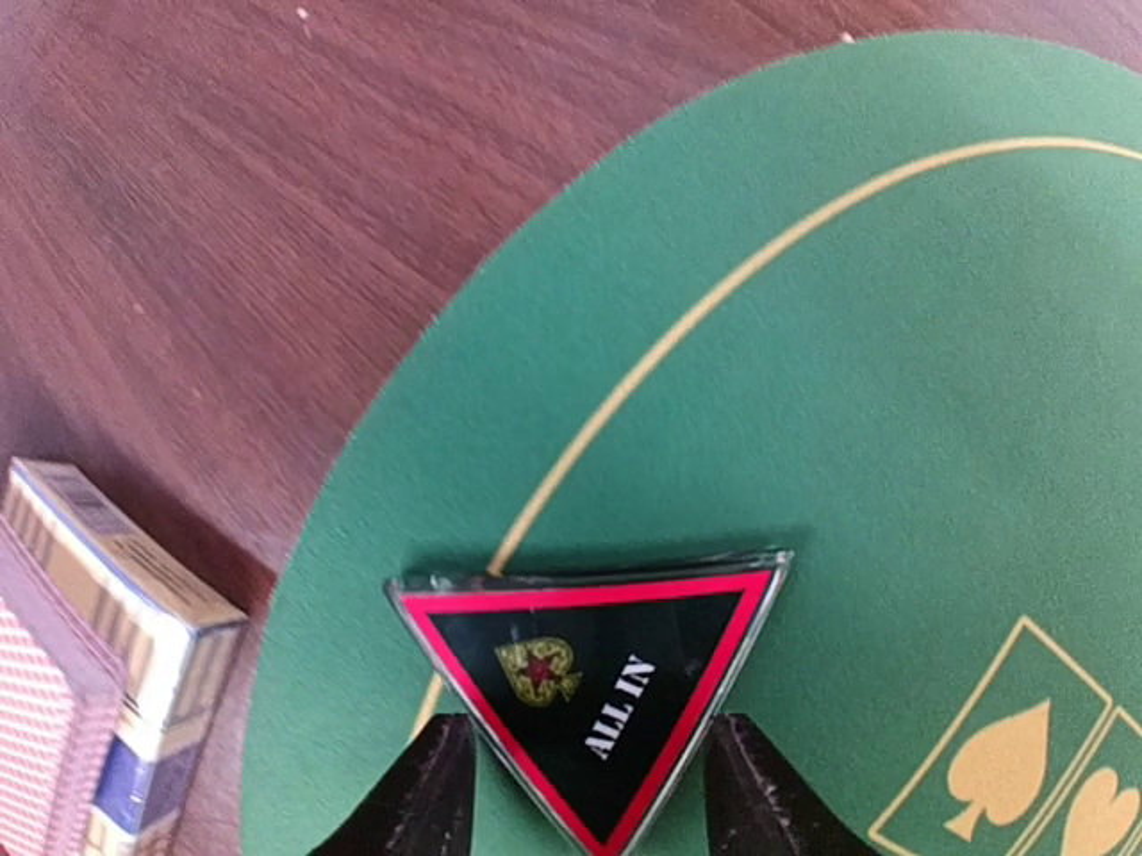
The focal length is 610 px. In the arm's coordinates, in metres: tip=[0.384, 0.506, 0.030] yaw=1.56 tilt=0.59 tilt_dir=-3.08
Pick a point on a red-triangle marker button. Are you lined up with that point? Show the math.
Red-triangle marker button: pixel (593, 678)
Where the gripper would land: (589, 748)
Offset right in the picture ~ 0.001 m
Offset up in the picture ~ 0.014 m
Picture right, in the arm's axes = (cos(yaw), sin(yaw)) = (cos(1.56), sin(1.56)) = (0.011, 1.000)
Picture up, in the arm's axes = (-sin(yaw), cos(yaw)) = (-1.000, 0.011)
Move = offset right * picture right + offset up * picture up = 0.001 * (0.011, 1.000) + 0.014 * (-1.000, 0.011) = (-0.014, 0.001) m
Target = tip + move = (0.384, 0.506) + (-0.014, 0.001) = (0.370, 0.507) m
Length of the move = sqrt((-0.014)**2 + 0.001**2) = 0.014 m
Lined up (within 0.02 m)? 0.014 < 0.02, so yes
